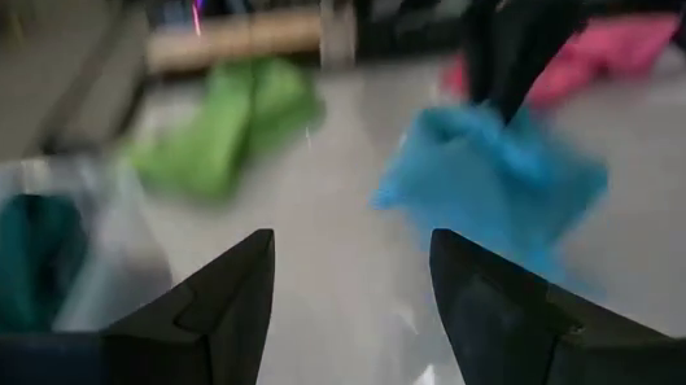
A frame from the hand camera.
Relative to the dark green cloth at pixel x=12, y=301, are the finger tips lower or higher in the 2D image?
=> Higher
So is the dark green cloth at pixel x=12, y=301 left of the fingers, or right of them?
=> Left
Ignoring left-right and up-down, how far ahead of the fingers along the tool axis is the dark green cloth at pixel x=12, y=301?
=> 13.3 cm
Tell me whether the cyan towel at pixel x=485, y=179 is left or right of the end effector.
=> Right
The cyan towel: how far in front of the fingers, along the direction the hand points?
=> 13.6 cm
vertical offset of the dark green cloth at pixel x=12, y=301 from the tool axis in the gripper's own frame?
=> Down: 11.5 cm
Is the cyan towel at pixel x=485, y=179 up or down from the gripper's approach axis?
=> Down
